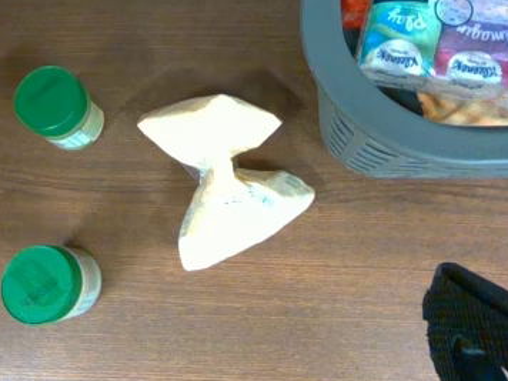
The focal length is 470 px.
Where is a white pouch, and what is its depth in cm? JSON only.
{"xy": [204, 129], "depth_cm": 44.1}
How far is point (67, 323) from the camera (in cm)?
46.4
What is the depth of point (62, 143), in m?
0.484
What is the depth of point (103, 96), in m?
0.531
